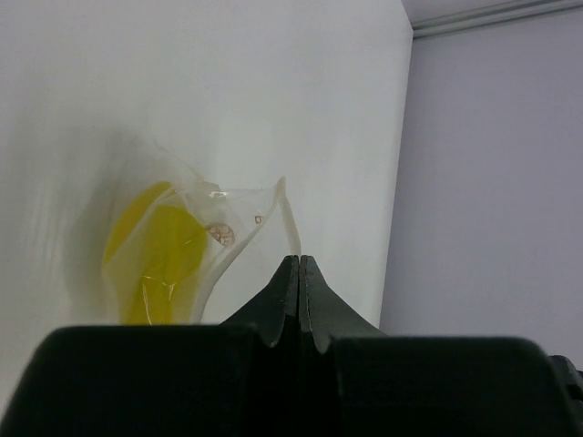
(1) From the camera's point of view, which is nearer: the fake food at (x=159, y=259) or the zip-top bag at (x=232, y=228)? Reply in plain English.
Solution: For the fake food at (x=159, y=259) versus the zip-top bag at (x=232, y=228), closer to the camera is the fake food.
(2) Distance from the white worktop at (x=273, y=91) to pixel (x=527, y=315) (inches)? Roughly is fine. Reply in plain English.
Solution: Pixel (x=527, y=315) and the white worktop at (x=273, y=91) are 23 inches apart.
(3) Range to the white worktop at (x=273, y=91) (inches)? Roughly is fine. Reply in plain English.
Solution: The white worktop at (x=273, y=91) is at a depth of 14 inches.
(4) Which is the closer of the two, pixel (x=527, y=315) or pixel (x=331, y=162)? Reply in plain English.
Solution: Between pixel (x=331, y=162) and pixel (x=527, y=315), the nearer to the camera turns out to be pixel (x=331, y=162).
